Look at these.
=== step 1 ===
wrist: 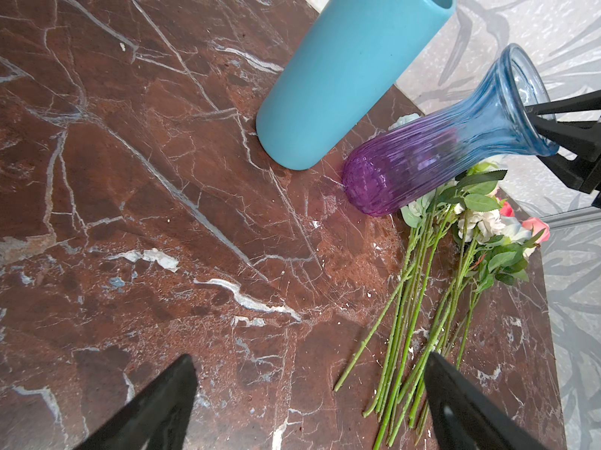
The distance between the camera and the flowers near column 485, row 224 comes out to seventeen inches.
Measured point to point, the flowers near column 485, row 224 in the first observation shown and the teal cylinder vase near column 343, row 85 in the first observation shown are fifteen inches apart.
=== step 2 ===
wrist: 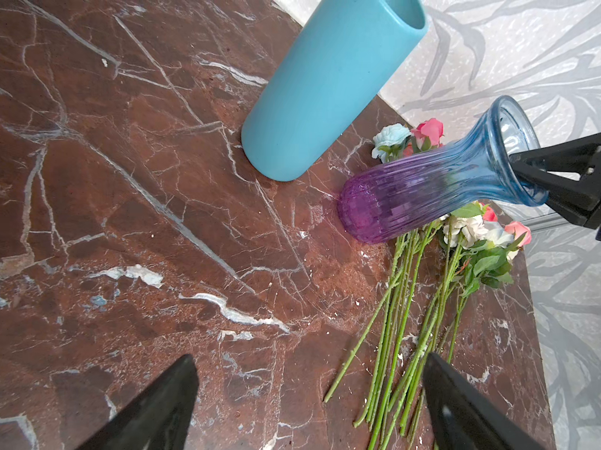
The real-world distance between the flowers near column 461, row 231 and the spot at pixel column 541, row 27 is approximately fourteen inches.
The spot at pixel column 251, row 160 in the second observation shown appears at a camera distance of thirteen inches.
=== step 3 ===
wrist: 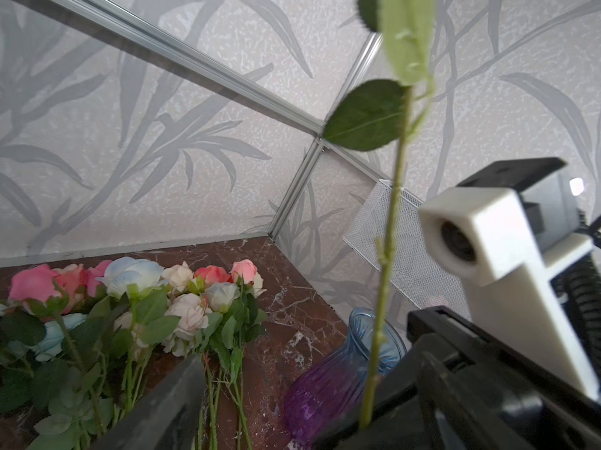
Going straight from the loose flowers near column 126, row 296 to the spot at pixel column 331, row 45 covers twenty-seven inches.
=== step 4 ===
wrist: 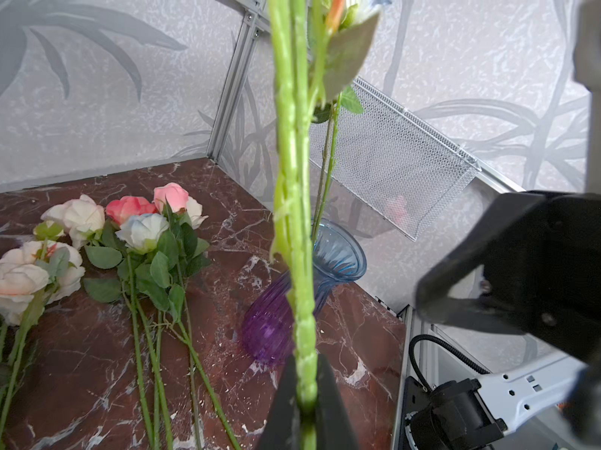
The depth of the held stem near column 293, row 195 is two inches.
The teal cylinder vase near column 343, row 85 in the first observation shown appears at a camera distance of nine inches.
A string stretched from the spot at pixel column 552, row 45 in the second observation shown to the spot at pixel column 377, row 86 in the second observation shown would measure nineteen inches.
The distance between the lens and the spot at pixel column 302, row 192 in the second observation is fourteen inches.
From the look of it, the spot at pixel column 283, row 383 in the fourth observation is three inches from the camera.
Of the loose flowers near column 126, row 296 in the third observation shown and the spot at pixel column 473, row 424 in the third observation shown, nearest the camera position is the spot at pixel column 473, row 424 in the third observation shown.
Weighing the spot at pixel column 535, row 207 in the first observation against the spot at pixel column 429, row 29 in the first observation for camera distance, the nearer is the spot at pixel column 429, row 29 in the first observation.
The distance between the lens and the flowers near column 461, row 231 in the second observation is eighteen inches.
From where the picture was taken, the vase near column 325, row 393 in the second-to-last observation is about fifteen inches away.
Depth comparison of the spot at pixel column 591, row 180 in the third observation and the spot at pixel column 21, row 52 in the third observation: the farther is the spot at pixel column 591, row 180 in the third observation.
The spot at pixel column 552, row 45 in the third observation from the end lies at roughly seventeen inches from the camera.
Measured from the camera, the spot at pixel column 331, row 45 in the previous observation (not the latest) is twenty-five inches away.
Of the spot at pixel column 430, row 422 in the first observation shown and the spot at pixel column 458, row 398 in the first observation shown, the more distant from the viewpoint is the spot at pixel column 430, row 422 in the first observation shown.
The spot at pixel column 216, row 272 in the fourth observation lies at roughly nineteen inches from the camera.
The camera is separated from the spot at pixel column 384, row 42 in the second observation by seven inches.
